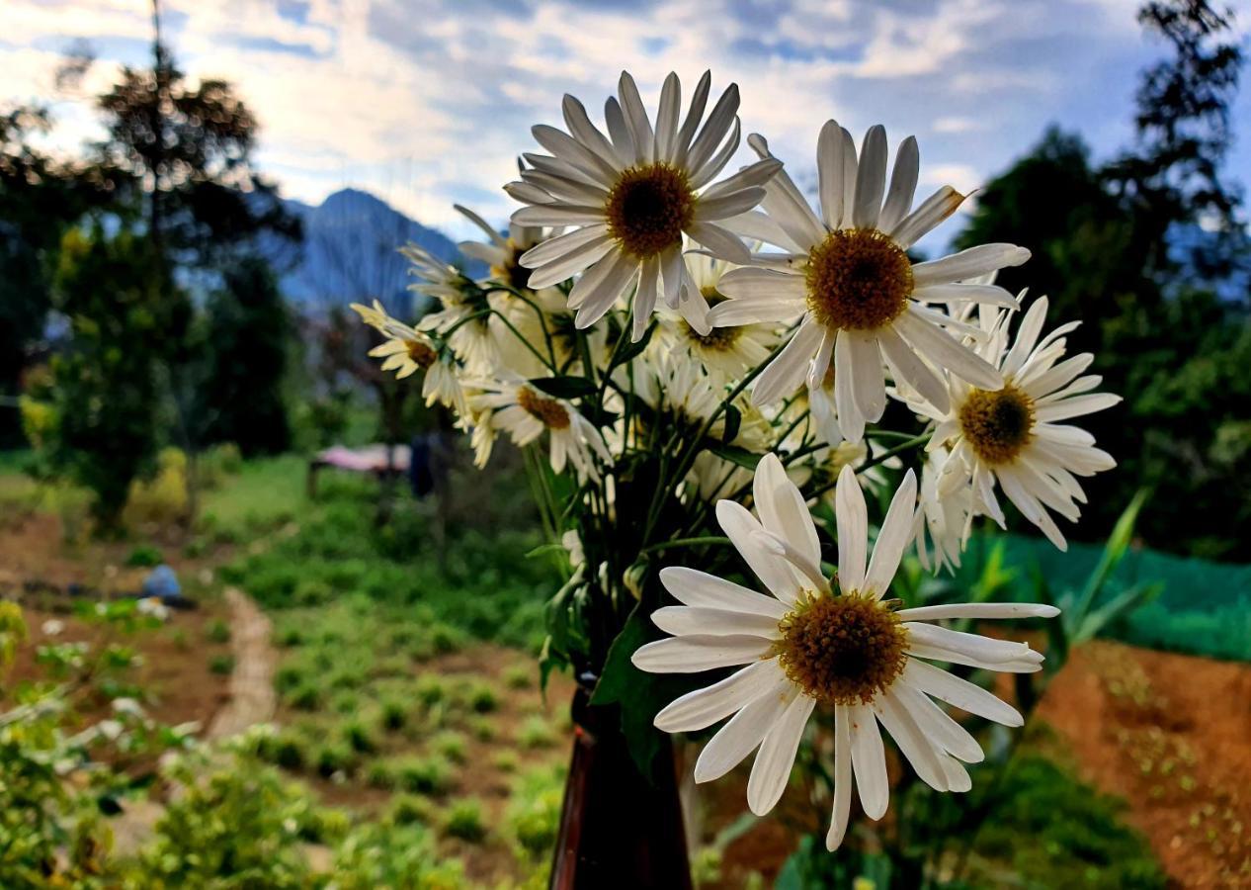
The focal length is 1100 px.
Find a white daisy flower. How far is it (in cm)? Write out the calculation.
Pixel: (828, 654)
Endpoints: (663, 582), (1016, 725)
Size in pixels = √((1016 - 663)² + (725 - 582)²) = 381 px
Real size ≈ 8.4 cm
Distance = focal length · real size / size in pixels = 1100 · 8.4 / 381 = 24.3 cm
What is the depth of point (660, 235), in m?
0.252
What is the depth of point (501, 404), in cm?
28.7
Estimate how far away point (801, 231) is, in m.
0.248
